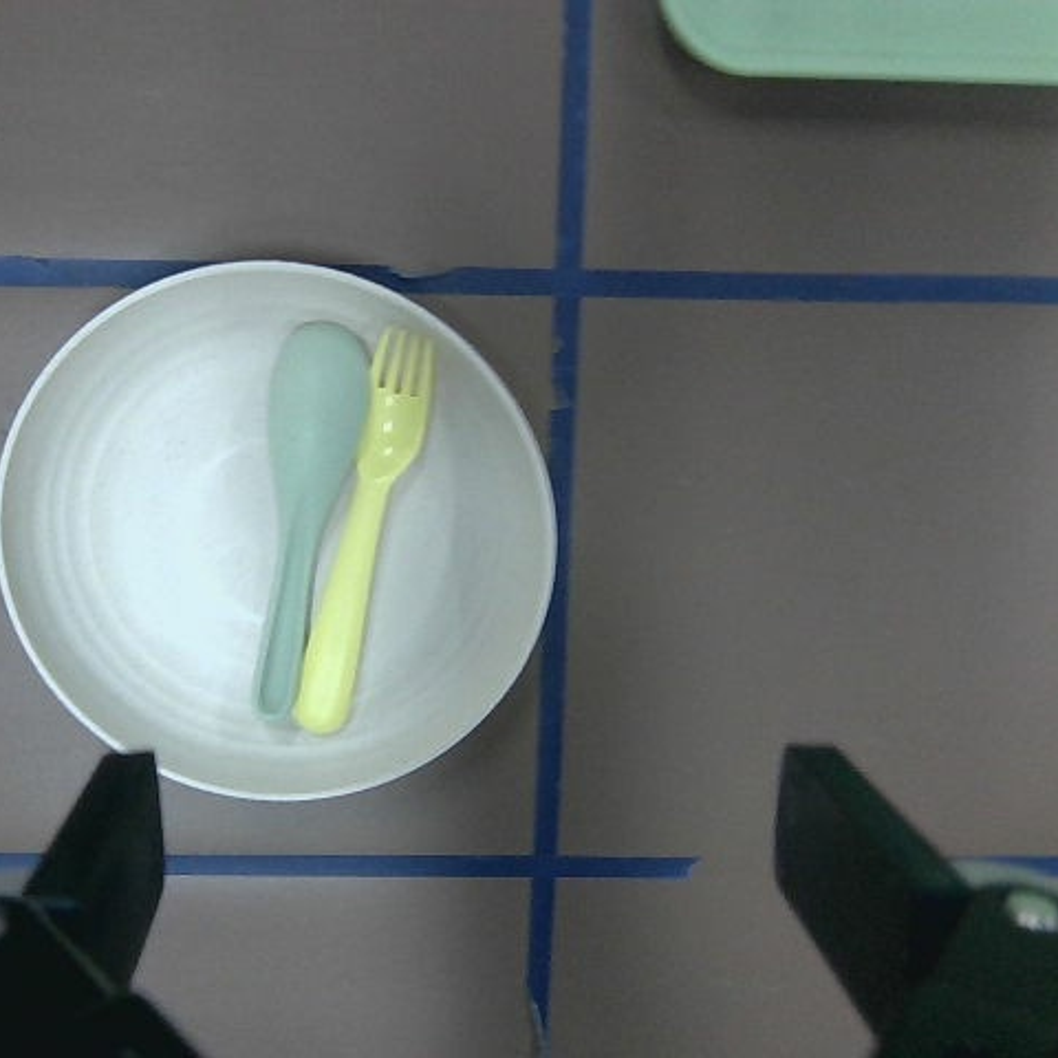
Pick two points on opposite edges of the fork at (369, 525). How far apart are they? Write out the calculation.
Actual size ≈ 15.8 cm
Edges: (322, 732), (414, 332)
Size in pixels = √((414 - 322)² + (732 - 332)²) = 410 px
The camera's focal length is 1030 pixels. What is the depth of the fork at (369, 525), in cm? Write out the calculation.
Distance = focal length × actual size / size in pixels = 1030 × 15.8 / 410 = 39.7 cm
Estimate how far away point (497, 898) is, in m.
0.448
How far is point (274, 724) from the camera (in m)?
0.419
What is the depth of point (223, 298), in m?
0.369
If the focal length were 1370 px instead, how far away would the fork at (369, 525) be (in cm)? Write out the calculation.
Distance = focal length × actual size / size in pixels = 1370 × 15.8 / 410 = 52.8 cm
